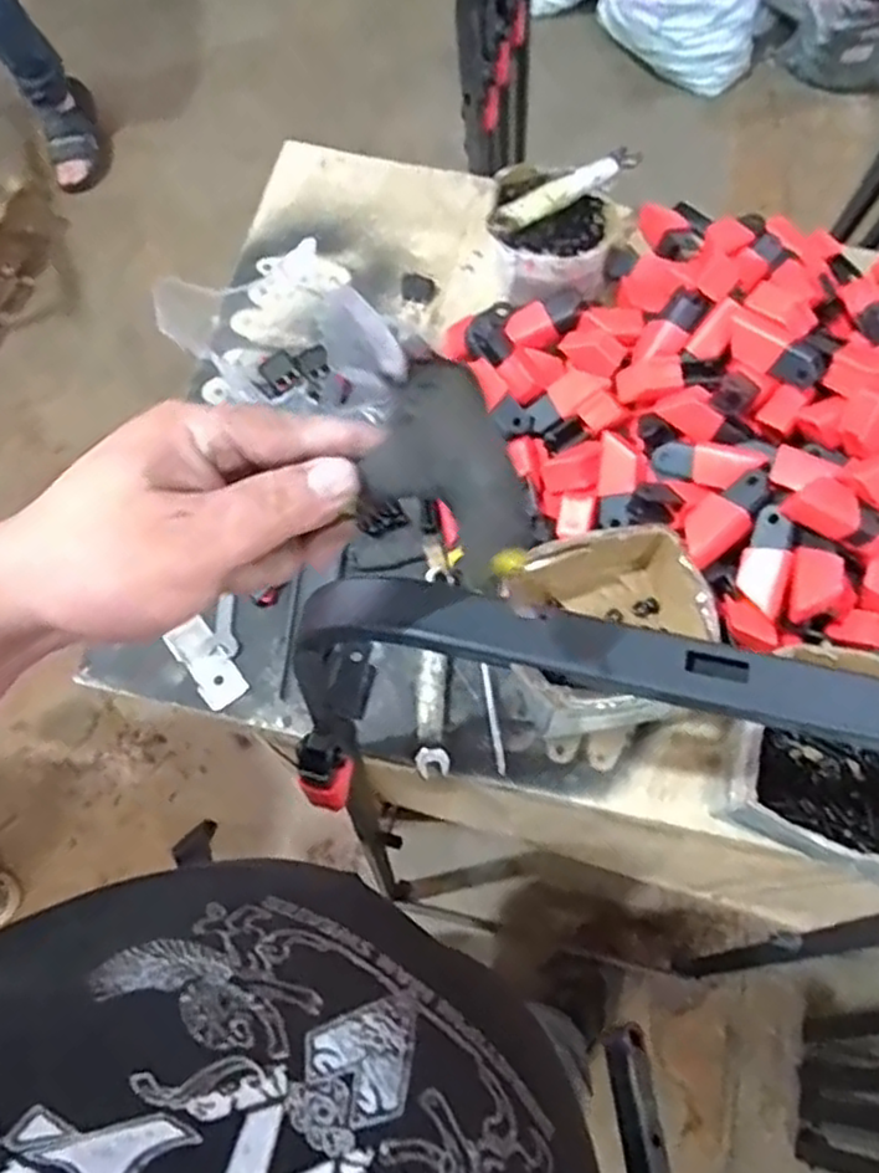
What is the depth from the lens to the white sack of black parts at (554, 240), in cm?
81.2
